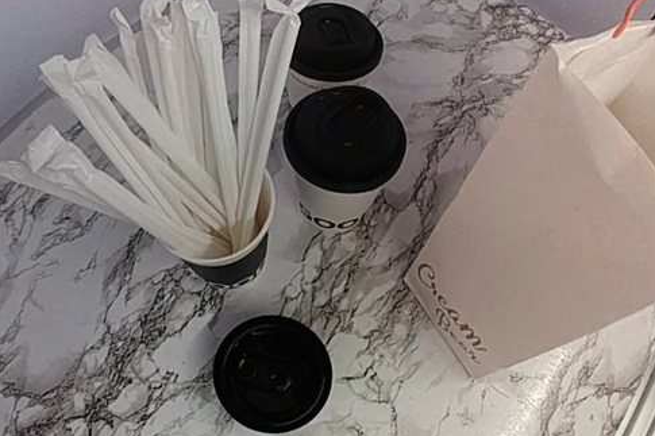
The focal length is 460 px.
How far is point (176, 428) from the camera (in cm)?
33.6
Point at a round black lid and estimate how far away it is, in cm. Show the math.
Location: (273, 367)
Opposite edges: (214, 374), (331, 374)
Size in pixels = 331 − 214 = 117 px
Actual size ≈ 8.9 cm
Distance = focal length × actual size ÷ size in pixels = 460 × 8.9 ÷ 117 = 35.0 cm
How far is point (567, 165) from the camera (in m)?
0.177
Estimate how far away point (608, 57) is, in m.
0.196
